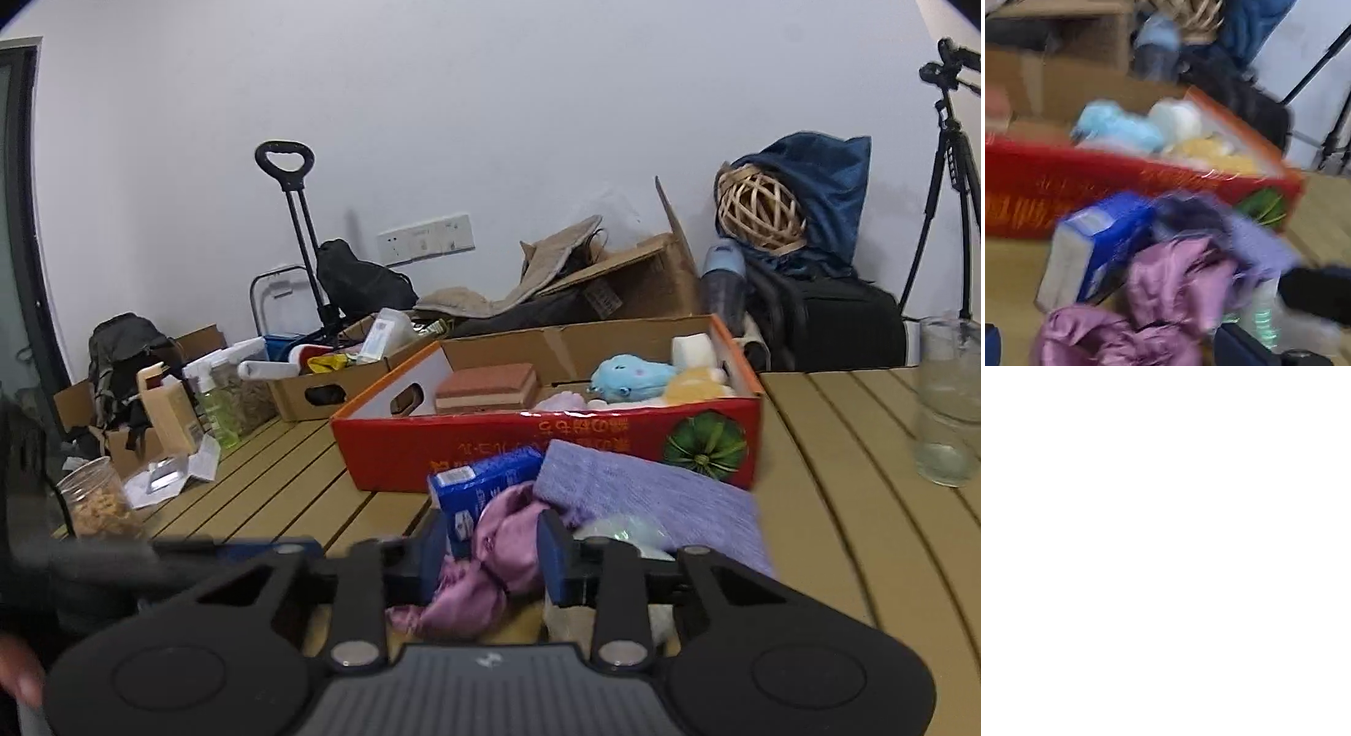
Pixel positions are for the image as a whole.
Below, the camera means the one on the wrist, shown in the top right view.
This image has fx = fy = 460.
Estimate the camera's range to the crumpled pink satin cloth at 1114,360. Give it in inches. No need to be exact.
7 inches

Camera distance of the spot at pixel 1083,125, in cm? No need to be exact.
43 centimetres

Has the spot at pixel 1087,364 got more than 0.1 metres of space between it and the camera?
Yes

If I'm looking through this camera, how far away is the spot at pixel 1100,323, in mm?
185 millimetres

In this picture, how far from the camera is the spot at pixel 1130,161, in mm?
274 millimetres

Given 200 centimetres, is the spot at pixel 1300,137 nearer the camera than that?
Yes

